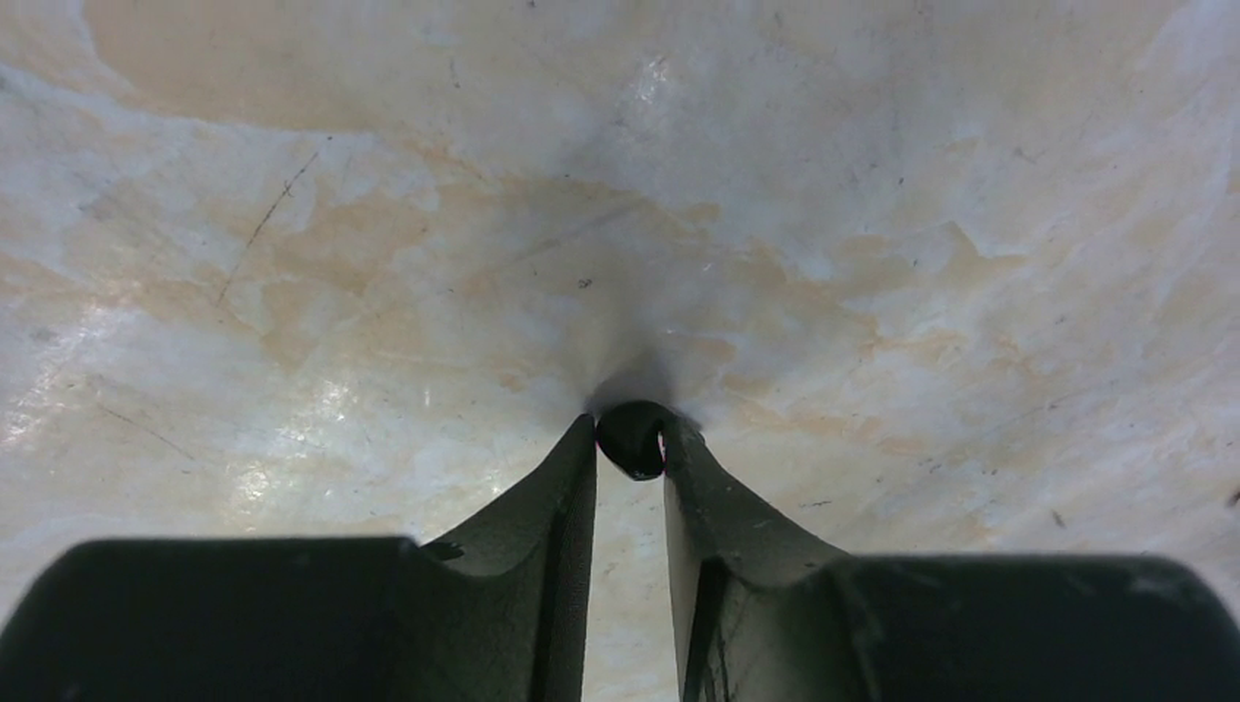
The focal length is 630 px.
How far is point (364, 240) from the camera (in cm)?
10.8
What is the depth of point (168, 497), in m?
0.14
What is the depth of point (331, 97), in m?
0.09
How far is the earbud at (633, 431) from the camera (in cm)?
15.1
